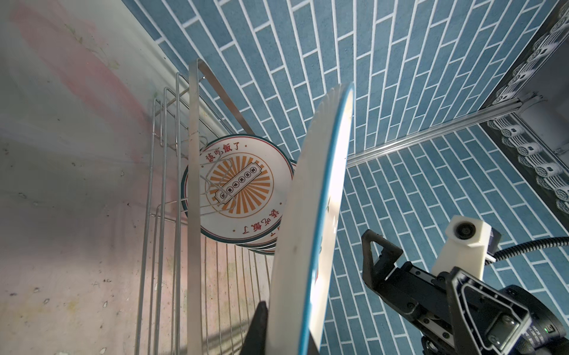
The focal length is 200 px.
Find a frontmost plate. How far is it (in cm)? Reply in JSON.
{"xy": [246, 169], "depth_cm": 34.0}
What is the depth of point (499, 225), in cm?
62.6
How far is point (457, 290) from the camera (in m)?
0.15
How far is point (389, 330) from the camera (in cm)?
62.9
